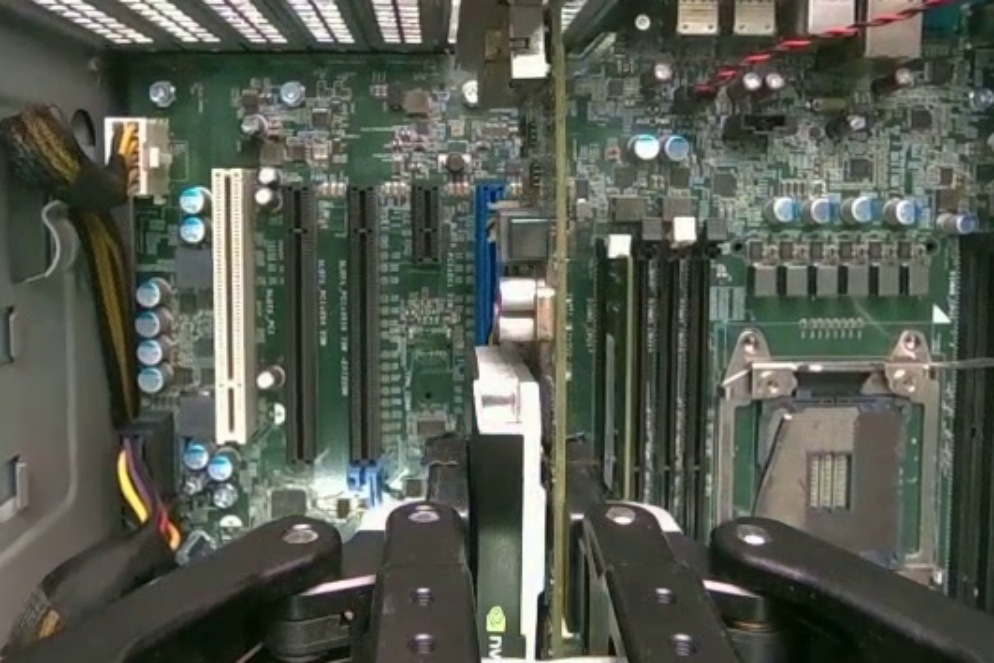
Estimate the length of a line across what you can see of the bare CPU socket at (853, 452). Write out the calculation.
True span ≈ 7.7 cm
Endpoints: (718, 449), (939, 455)
Span in pixels = √((939 − 718)² + (455 − 449)²) = 221 px
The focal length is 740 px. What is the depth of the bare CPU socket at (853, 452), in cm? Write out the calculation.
Depth = focal length × true span ÷ span in pixels = 740 × 7.7 ÷ 221 = 25.8 cm
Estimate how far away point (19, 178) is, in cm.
18.8
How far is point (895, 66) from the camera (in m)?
0.235
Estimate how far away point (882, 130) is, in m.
0.246
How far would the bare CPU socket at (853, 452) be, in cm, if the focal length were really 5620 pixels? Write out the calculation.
Depth = focal length × true span ÷ span in pixels = 5620 × 7.7 ÷ 221 = 195.8 cm
